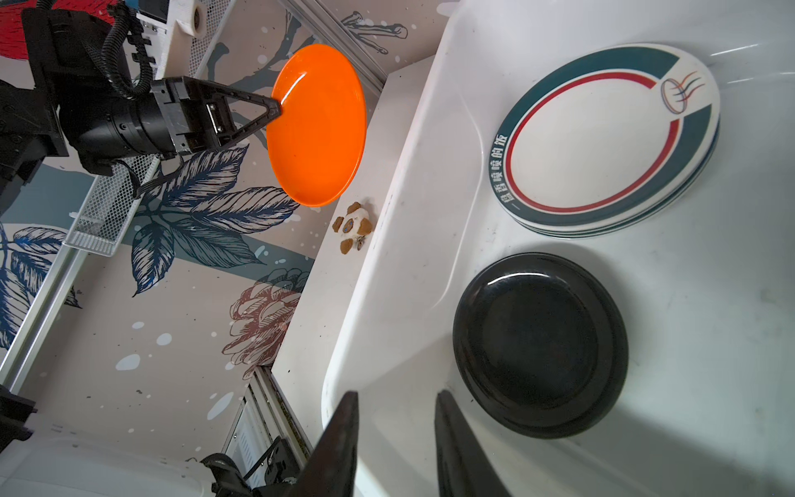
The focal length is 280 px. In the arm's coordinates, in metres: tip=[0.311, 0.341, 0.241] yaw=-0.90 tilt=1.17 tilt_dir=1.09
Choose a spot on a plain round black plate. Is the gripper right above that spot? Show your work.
Plain round black plate: at (539, 344)
Where the gripper would land: (568, 412)
Error right in the image ≈ -0.014 m
Error up in the image ≈ 0.053 m
Image right, in the arm's axes = (cos(yaw), sin(yaw)) = (cos(-0.90), sin(-0.90)) = (0.622, -0.783)
Image up, in the arm's axes = (-sin(yaw), cos(yaw)) = (0.783, 0.622)
Move = error right × image right + error up × image up = -0.014 × (0.622, -0.783) + 0.053 × (0.783, 0.622) = (0.033, 0.044) m
Target = tip + move = (0.311, 0.341) + (0.033, 0.044) = (0.344, 0.385) m
Length of the move = √(0.033² + 0.044²) = 0.055 m
Lined up (within 0.02 m)? 0.055 ≥ 0.02, so no
